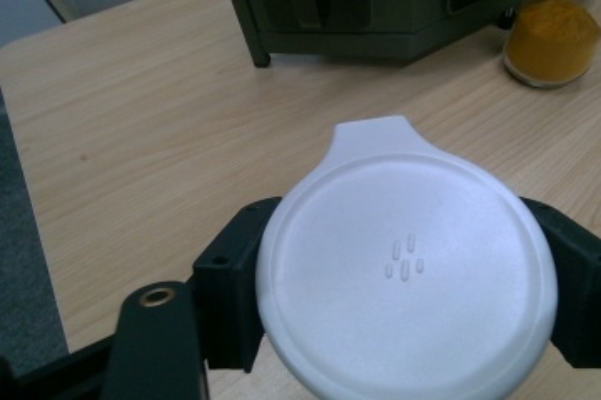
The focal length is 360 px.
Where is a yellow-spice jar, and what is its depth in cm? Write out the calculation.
Location: (553, 39)
Edge pixels: (514, 25), (590, 63)
Span in pixels = √((590 − 514)² + (63 − 25)²) = 85 px
True span ≈ 8.6 cm
Depth = focal length × true span ÷ span in pixels = 360 × 8.6 ÷ 85 = 36.4 cm
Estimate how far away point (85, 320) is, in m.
0.267
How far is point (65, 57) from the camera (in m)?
0.473
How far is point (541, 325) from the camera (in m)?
0.070
